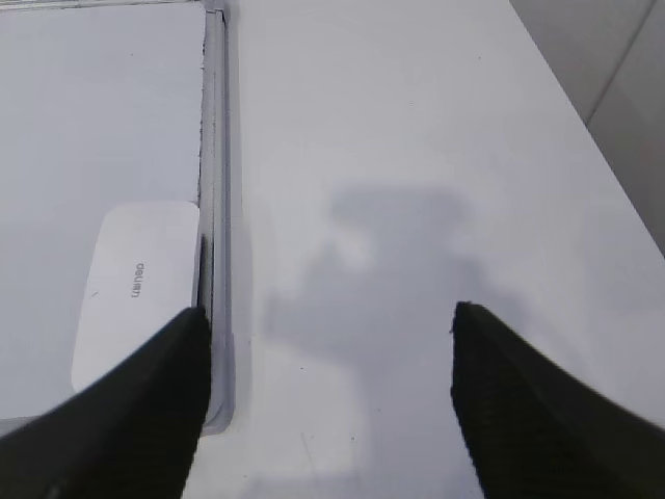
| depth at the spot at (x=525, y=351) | 94 mm |
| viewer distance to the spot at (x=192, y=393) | 105 mm |
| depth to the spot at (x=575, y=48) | 825 mm |
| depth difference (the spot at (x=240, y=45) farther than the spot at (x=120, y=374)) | 407 mm |
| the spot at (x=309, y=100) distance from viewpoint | 451 mm |
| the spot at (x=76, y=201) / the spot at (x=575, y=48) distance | 778 mm |
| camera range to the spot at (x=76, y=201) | 377 mm |
